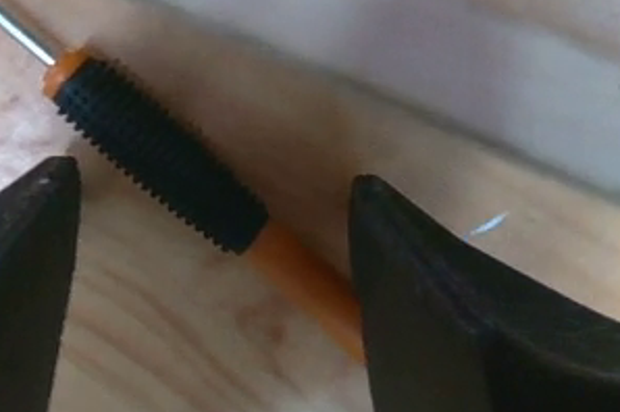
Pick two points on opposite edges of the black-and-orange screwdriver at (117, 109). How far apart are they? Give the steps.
Actual size ≈ 1.3 cm
Edge pixels: (90, 141), (138, 86)
Size in the image = √((138 - 90)² + (141 - 86)²) = 73 px
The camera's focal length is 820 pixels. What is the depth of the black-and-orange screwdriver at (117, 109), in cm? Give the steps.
Distance from the camera = focal length × actual size / size in the image = 820 × 1.3 / 73 = 14.6 cm
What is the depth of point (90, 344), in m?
0.15
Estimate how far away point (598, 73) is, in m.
0.10
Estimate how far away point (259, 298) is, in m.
0.15
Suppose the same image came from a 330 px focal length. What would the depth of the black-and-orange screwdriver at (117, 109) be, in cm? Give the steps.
Distance from the camera = focal length × actual size / size in the image = 330 × 1.3 / 73 = 5.9 cm
